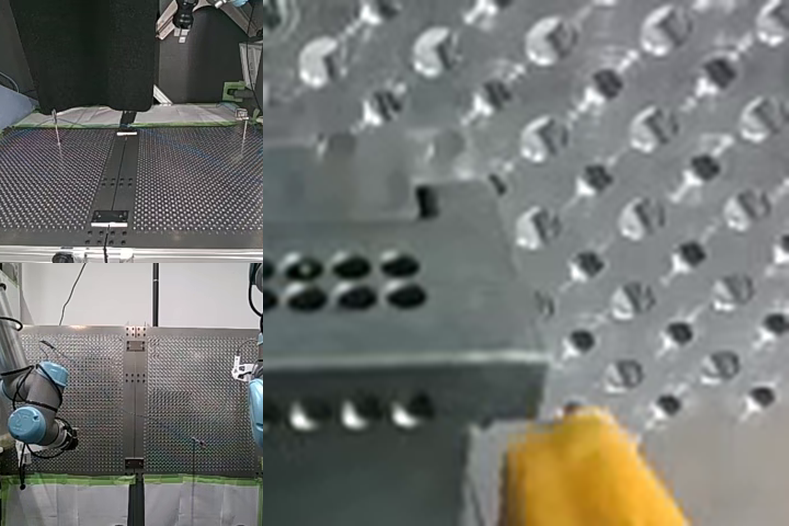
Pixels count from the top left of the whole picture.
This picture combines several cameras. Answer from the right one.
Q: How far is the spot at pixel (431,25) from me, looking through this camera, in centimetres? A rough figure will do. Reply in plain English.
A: In camera coordinates, the spot at pixel (431,25) has a depth of 24 cm.
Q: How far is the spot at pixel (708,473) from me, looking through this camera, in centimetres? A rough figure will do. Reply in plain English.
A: In camera coordinates, the spot at pixel (708,473) has a depth of 32 cm.
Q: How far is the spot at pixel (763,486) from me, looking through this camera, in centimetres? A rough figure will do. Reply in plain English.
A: In camera coordinates, the spot at pixel (763,486) has a depth of 33 cm.
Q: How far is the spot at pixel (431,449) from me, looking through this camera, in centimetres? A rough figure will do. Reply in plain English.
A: In camera coordinates, the spot at pixel (431,449) has a depth of 12 cm.
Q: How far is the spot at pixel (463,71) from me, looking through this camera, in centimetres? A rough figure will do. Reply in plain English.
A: In camera coordinates, the spot at pixel (463,71) has a depth of 25 cm.
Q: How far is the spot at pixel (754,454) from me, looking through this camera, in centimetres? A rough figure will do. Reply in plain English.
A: In camera coordinates, the spot at pixel (754,454) has a depth of 32 cm.
